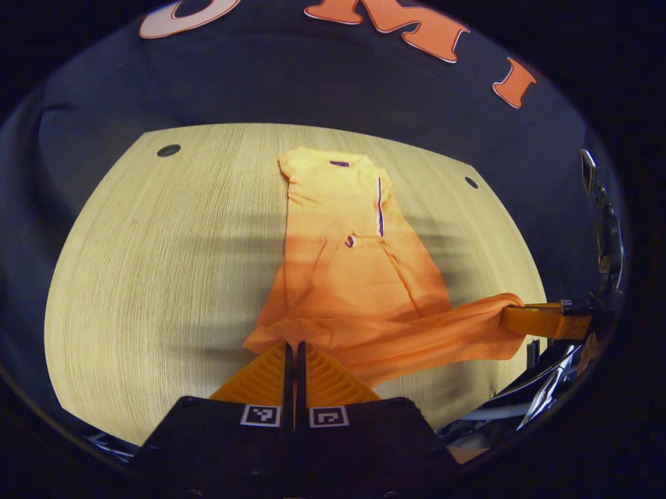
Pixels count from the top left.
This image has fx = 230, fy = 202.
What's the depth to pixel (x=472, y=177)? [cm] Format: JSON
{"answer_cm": 64.2}
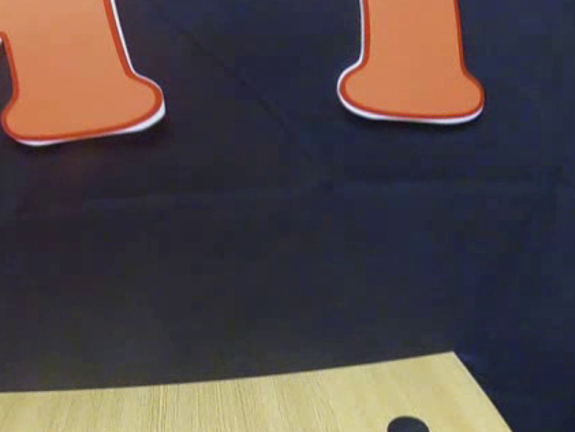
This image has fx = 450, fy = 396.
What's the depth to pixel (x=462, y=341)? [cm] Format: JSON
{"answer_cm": 58.2}
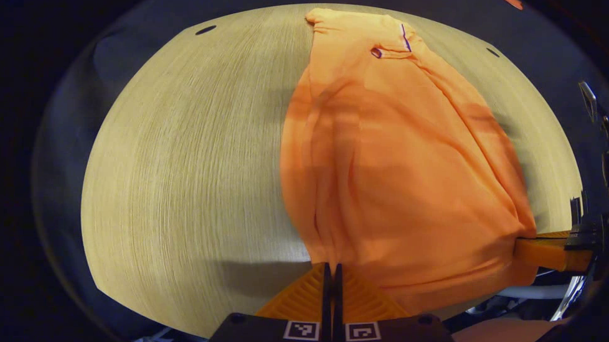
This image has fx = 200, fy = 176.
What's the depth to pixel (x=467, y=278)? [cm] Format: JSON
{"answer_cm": 11.3}
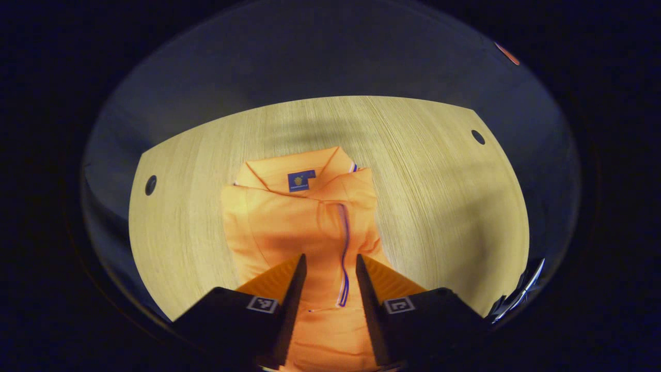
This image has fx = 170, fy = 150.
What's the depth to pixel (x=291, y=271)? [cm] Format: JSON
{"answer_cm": 12.1}
